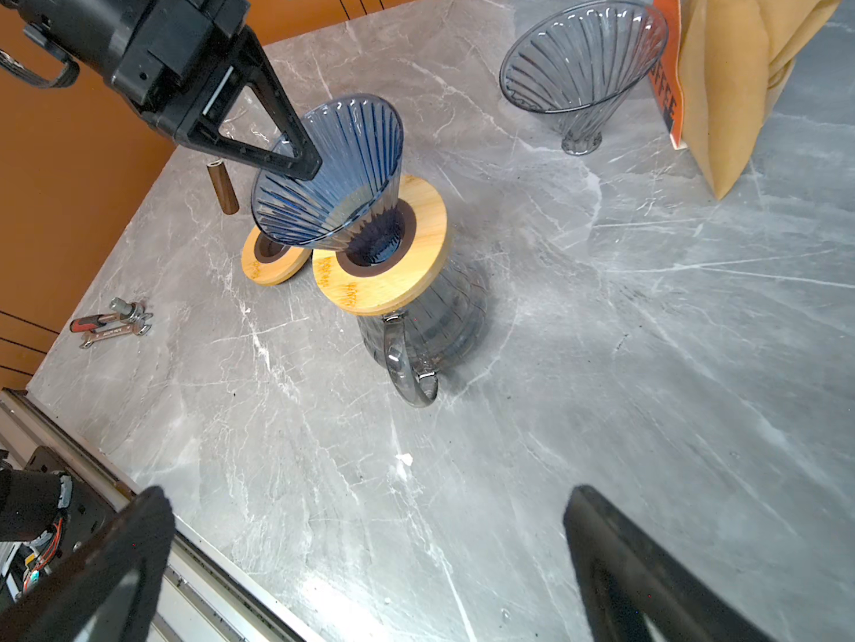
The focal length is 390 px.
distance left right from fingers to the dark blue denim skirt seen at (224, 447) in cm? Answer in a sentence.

I can't find the dark blue denim skirt in this picture.

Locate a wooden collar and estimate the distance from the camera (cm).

(409, 274), 23.5 centimetres

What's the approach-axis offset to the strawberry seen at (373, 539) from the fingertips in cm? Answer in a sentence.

There isn't a strawberry in this view.

